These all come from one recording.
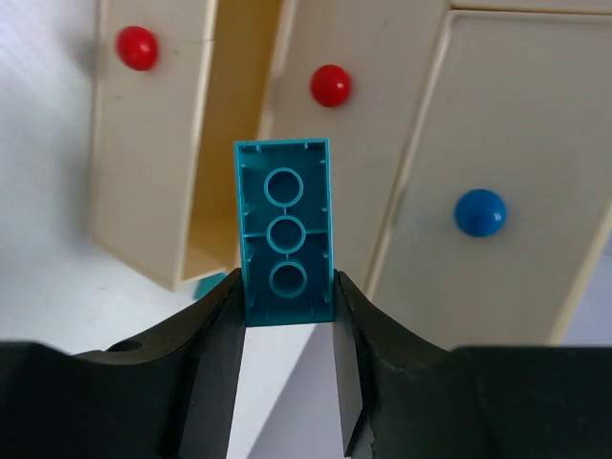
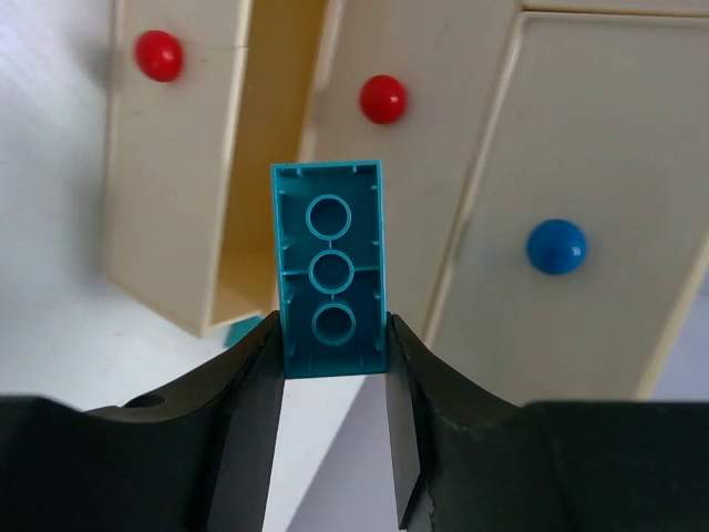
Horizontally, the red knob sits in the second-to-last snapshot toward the left.
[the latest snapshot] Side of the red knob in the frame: left.
